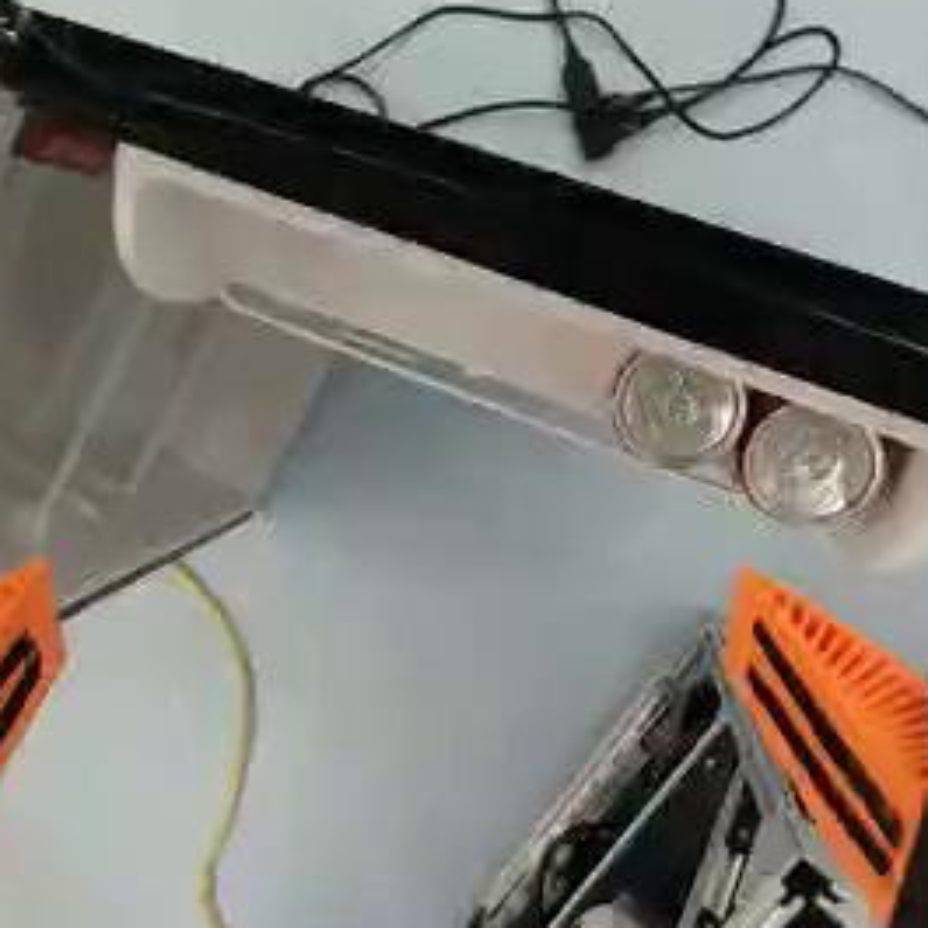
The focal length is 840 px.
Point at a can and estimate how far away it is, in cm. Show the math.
Pixel: (677, 414)
Endpoints: (615, 394), (732, 433)
Apparent size = sqrt((732 - 615)^2 + (433 - 394)^2) = 123 px
Real size ≈ 5.1 cm
Depth = focal length * real size / apparent size = 840 * 5.1 / 123 = 34.8 cm
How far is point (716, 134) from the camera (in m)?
1.025
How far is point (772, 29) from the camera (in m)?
1.001
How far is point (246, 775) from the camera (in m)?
1.238
